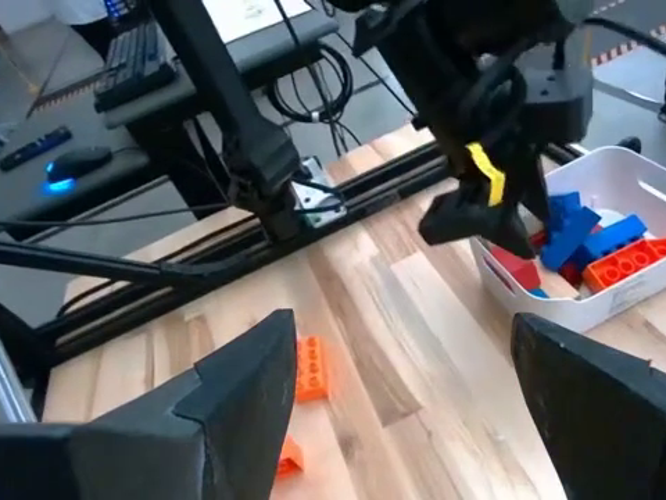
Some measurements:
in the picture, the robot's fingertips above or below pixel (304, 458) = Above.
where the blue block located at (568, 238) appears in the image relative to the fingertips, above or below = Above.
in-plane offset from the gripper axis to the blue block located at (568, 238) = 7.2 in to the right, 3.2 in down.
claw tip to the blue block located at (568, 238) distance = 14.6 in.
